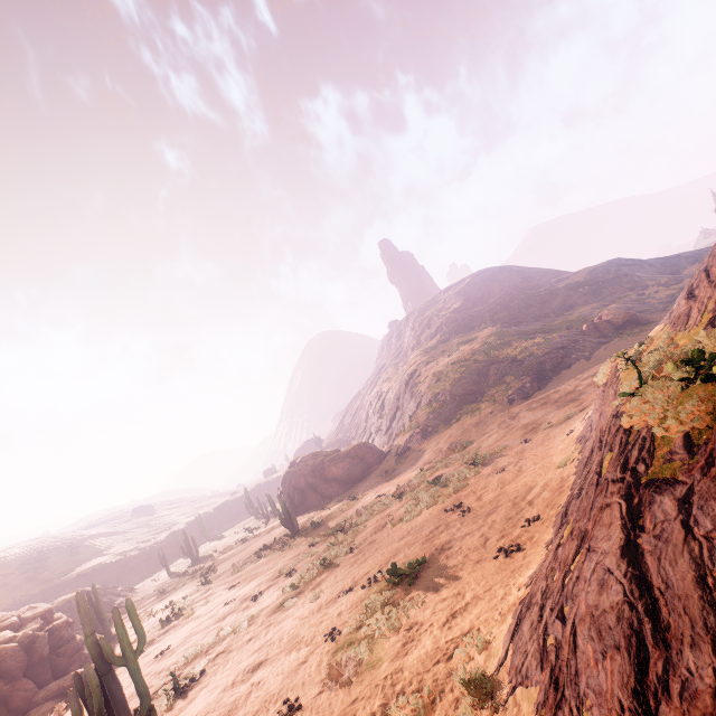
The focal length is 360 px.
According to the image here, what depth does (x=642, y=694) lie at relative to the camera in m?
3.30

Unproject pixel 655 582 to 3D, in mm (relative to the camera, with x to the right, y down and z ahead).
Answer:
(2982, 2252, 3594)

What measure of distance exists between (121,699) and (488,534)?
36.8 feet

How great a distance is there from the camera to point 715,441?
396 cm

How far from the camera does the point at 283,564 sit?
18.7 meters

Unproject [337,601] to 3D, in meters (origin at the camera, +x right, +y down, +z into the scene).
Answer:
(-0.64, 7.55, 11.11)

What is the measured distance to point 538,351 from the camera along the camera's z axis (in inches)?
1419

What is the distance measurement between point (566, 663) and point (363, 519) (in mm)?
16112

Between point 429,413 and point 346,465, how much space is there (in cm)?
956

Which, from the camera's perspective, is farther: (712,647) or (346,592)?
(346,592)

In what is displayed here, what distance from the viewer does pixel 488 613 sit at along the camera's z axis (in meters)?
6.80

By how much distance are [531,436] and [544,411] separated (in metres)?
5.40

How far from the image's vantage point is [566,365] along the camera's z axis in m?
32.7

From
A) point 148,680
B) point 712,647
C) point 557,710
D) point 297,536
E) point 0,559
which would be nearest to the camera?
point 712,647

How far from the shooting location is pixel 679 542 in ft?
12.0

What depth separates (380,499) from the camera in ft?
72.5

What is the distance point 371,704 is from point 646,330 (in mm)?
38744

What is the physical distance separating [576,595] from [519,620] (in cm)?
166

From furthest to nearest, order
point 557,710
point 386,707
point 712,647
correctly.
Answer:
point 386,707 → point 557,710 → point 712,647

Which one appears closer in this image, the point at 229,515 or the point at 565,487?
the point at 565,487

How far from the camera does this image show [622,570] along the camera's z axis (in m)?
3.96

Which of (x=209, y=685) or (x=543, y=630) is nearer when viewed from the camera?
(x=543, y=630)

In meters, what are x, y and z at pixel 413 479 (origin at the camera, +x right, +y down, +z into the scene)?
(3.47, 7.61, 22.45)
